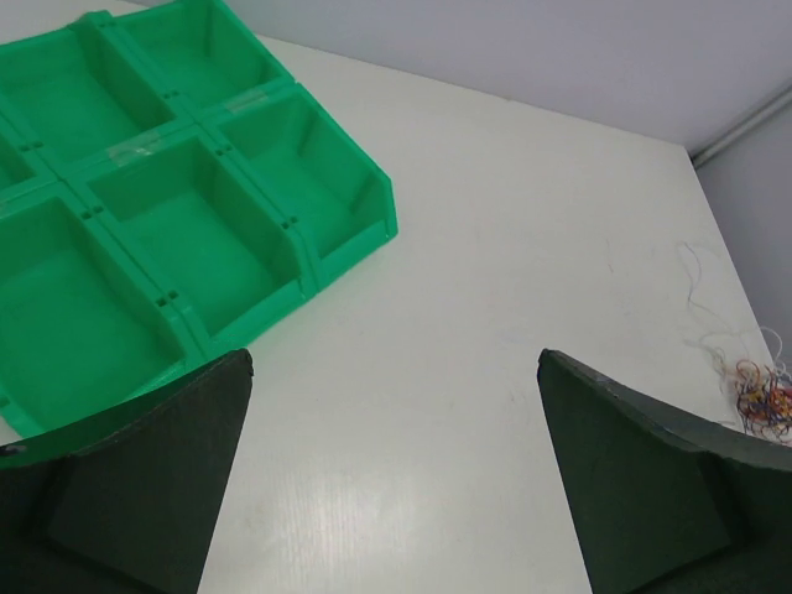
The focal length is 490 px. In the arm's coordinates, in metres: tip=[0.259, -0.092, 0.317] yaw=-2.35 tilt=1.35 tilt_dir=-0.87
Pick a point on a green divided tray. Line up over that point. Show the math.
Green divided tray: at (186, 197)
Spot straight below the gripper: (261, 471)
Gap right in the image ~ -0.105 m
Gap up in the image ~ 0.252 m
Image right, in the arm's axes = (cos(yaw), sin(yaw)) = (cos(-2.35), sin(-2.35)) = (-0.703, -0.711)
Image up, in the arm's axes = (-sin(yaw), cos(yaw)) = (0.711, -0.703)
Move = gap right * image right + gap up * image up = -0.105 * (-0.703, -0.711) + 0.252 * (0.711, -0.703) = (0.253, -0.103) m
Goal = tip + move = (0.259, -0.092) + (0.253, -0.103) = (0.512, -0.195) m
Length of the move = sqrt(0.253**2 + (-0.103)**2) = 0.273 m
Lined up before the move (within 0.02 m)? 0.273 >= 0.02, so no
